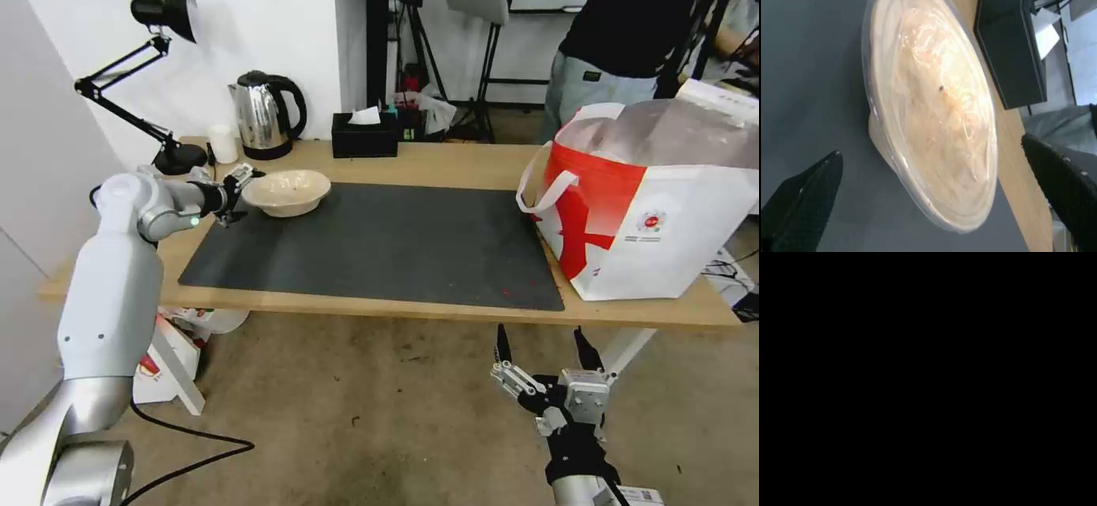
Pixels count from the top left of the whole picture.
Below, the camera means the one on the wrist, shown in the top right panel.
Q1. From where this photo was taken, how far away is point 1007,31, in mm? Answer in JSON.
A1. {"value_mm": 403}

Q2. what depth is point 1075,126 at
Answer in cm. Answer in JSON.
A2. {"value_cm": 110.5}

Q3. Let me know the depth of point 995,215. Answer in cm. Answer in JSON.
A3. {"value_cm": 42.4}

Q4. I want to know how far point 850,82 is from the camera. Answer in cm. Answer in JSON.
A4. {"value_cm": 17.7}

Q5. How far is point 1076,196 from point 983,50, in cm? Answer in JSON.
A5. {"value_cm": 38.5}

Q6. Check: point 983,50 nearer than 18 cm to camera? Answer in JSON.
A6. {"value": false}

